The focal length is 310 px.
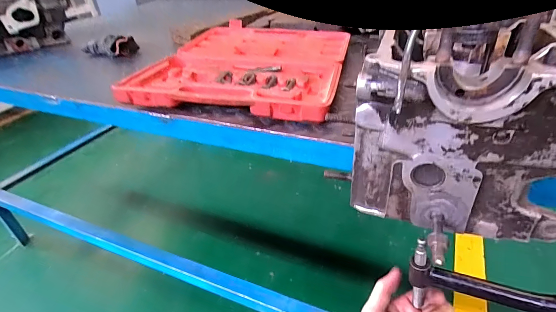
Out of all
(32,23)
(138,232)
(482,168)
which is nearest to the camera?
(482,168)

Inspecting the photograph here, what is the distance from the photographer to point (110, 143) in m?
1.54

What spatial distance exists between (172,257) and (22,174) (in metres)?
0.79

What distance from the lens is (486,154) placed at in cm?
20.9

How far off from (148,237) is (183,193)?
0.26m

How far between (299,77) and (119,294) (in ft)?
3.16

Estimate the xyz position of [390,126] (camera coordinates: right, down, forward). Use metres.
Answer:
(0.081, -0.021, 0.226)

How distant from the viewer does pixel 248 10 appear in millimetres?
1041

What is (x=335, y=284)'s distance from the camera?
3.249 feet

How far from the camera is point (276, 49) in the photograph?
25.90 inches

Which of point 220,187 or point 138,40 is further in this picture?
point 220,187

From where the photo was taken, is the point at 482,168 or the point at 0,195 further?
the point at 0,195

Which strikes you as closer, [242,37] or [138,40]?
[242,37]

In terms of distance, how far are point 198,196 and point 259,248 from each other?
0.55 meters

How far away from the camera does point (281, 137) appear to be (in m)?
0.42

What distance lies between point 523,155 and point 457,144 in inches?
1.50

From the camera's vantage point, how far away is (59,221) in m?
0.93

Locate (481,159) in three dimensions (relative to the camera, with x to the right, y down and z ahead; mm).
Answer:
(138, 3, 213)

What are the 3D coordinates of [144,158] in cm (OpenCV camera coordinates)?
(-68.0, 1.4, 159.4)

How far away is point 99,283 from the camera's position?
1060 mm

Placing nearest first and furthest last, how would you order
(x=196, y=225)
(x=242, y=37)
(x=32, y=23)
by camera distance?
1. (x=242, y=37)
2. (x=32, y=23)
3. (x=196, y=225)

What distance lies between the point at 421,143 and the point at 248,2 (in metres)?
1.07

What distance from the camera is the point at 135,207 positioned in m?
1.49
